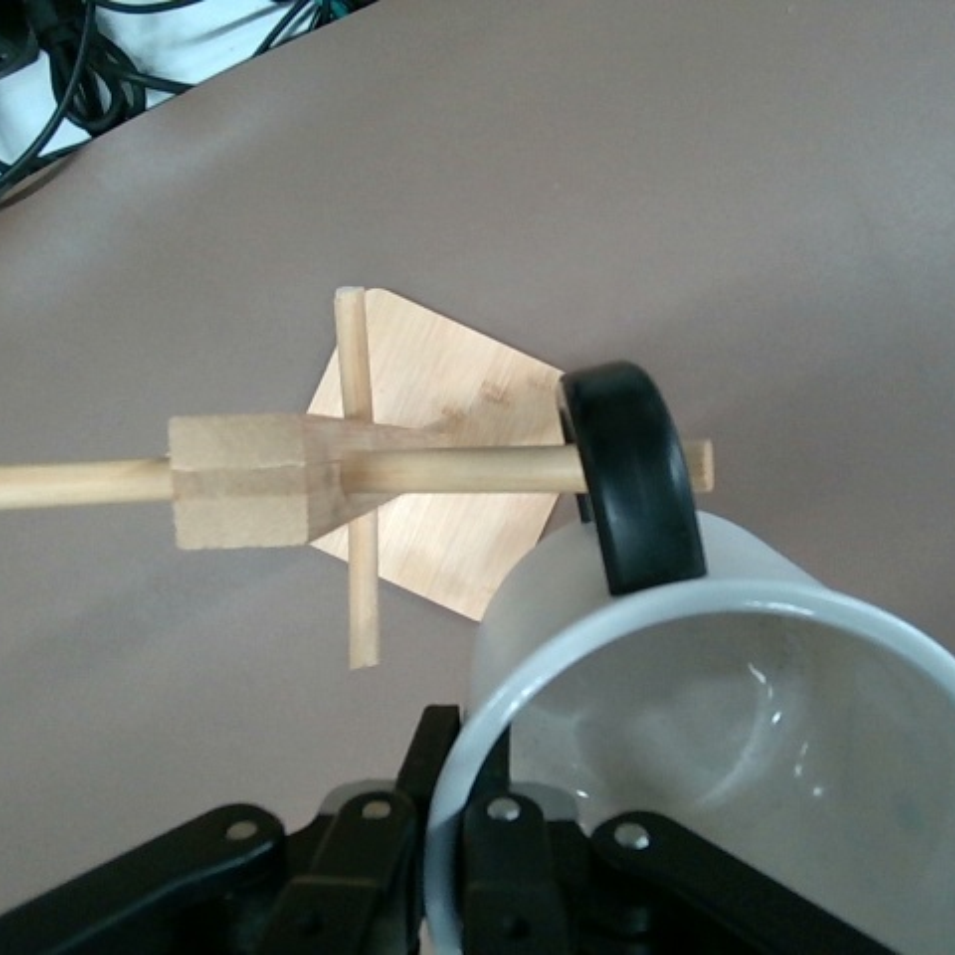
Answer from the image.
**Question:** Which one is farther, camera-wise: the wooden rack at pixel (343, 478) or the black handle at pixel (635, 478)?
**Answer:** My answer is the wooden rack.

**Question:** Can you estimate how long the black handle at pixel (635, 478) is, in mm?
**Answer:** That's around 38 millimeters.

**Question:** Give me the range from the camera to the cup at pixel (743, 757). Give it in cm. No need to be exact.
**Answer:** It's 19 centimeters away.

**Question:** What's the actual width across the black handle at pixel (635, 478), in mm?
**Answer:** I'd say 16 millimeters.

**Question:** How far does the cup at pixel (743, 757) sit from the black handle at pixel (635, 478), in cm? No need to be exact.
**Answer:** Approximately 10 centimeters.

